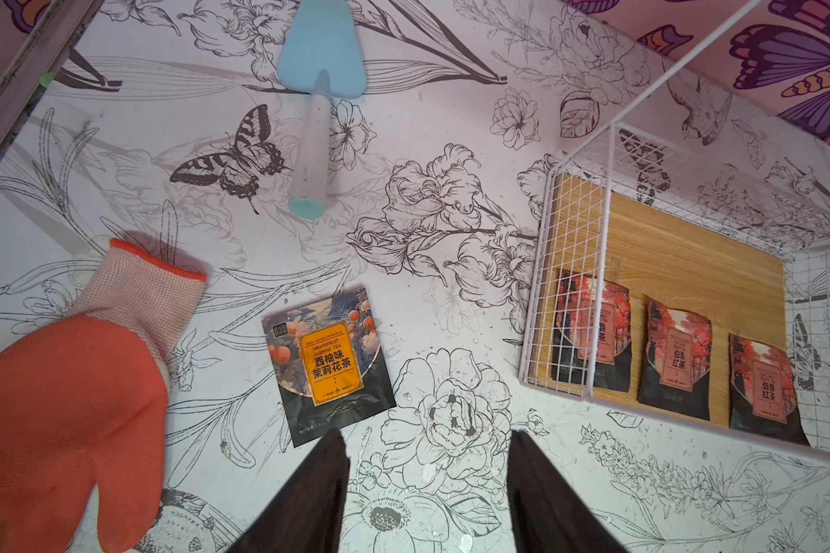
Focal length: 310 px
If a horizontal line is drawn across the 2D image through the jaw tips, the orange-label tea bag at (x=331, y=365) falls above it.
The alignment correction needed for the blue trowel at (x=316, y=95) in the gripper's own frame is 9 centimeters to the left and 9 centimeters up.
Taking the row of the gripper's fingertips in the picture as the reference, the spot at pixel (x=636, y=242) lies above it.
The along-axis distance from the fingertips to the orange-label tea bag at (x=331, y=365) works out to 12 centimeters.
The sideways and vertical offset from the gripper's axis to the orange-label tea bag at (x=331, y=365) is 7 centimeters to the left and 8 centimeters down.
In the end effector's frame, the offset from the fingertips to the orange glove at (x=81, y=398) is 22 centimeters to the left, 7 centimeters down and 8 centimeters forward.
